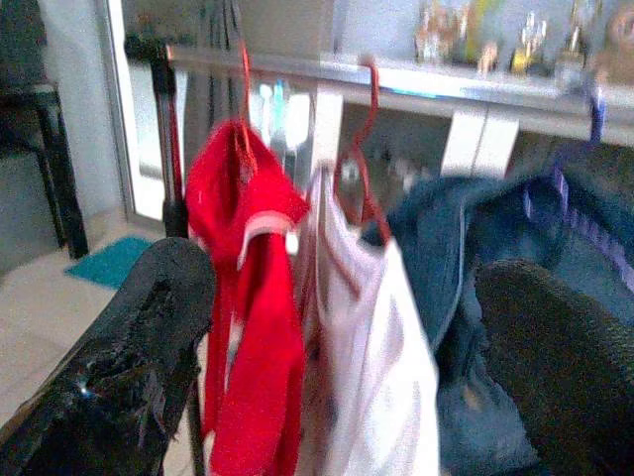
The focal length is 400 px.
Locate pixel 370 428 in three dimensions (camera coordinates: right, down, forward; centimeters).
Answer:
(3.9, 14.6, 29.6)

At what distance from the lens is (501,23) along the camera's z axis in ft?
3.245

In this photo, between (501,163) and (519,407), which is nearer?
(519,407)

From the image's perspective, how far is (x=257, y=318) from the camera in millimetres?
314

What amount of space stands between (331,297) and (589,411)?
0.326 metres

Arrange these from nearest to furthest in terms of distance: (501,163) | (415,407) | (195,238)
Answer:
(415,407)
(195,238)
(501,163)

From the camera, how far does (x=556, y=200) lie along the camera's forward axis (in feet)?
1.075

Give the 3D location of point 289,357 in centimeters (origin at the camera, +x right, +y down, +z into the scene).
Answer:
(-2.2, 9.8, 31.3)

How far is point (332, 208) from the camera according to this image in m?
0.410

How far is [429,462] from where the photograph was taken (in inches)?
10.21

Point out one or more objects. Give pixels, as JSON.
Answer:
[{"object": "purple hanger", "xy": [596, 121]}]

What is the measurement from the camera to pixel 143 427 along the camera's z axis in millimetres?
65

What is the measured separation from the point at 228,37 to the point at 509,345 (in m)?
1.357

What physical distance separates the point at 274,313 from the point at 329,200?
0.497ft

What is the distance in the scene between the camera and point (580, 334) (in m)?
0.067

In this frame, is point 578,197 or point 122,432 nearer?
point 122,432

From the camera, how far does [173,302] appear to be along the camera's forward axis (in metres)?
0.079

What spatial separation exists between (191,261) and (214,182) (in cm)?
38.6
